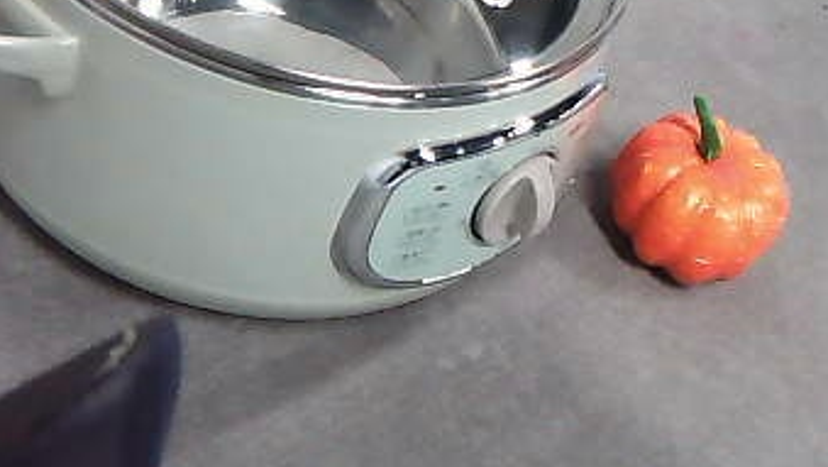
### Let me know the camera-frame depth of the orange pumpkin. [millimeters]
approximately 494 mm

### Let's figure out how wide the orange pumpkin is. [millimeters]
approximately 78 mm

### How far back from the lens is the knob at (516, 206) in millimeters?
approximately 395 mm

